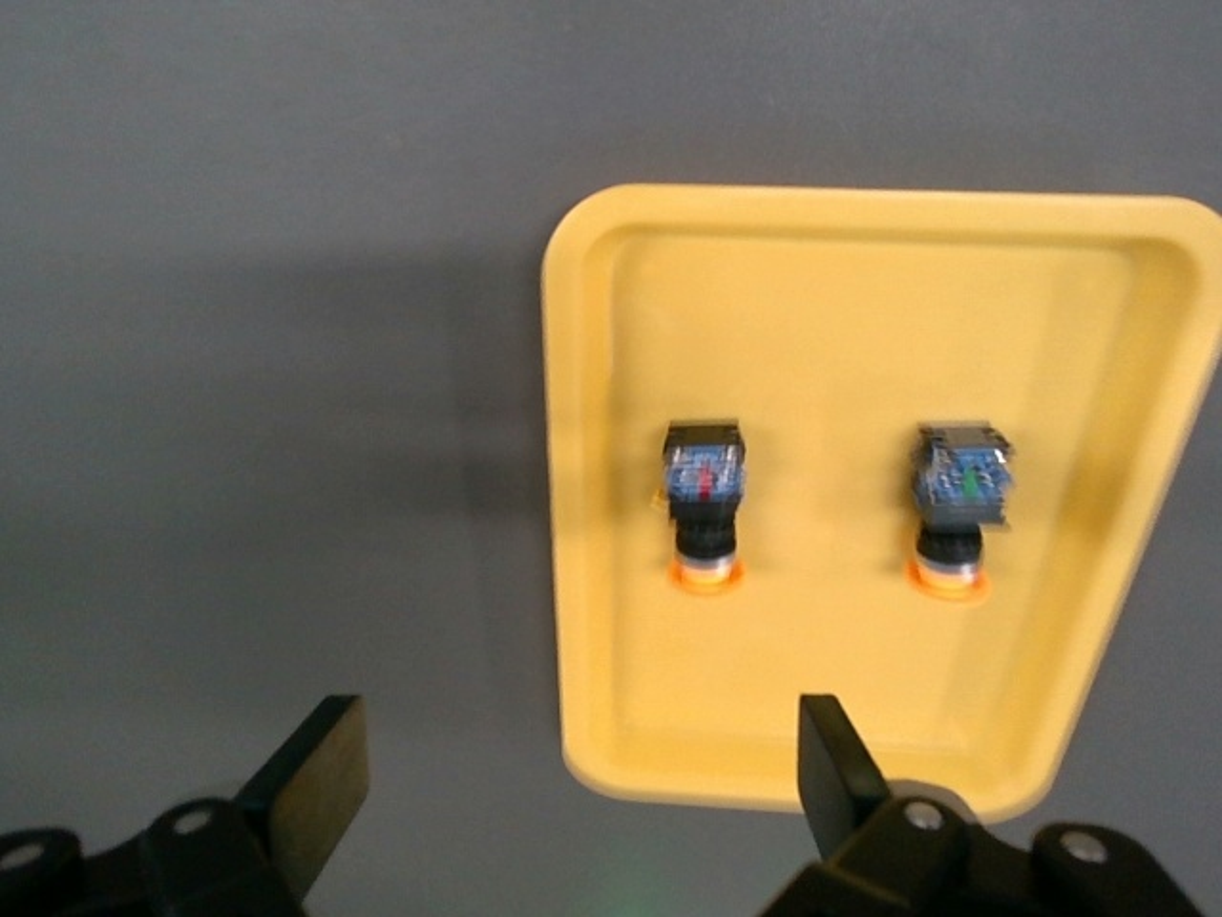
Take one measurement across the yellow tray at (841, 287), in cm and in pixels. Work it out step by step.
Physical size ≈ 26.6 cm
Opposite edges: (550, 496), (1155, 512)
Size in pixels = √((1155 - 550)² + (512 - 496)²) = 605 px
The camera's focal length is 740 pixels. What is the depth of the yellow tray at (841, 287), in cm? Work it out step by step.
Depth = focal length × physical size / size in pixels = 740 × 26.6 / 605 = 32.5 cm
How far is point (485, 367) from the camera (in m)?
0.345
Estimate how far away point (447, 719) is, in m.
0.450
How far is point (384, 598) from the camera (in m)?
0.413
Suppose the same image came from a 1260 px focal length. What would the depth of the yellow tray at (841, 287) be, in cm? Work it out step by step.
Depth = focal length × physical size / size in pixels = 1260 × 26.6 / 605 = 55.4 cm
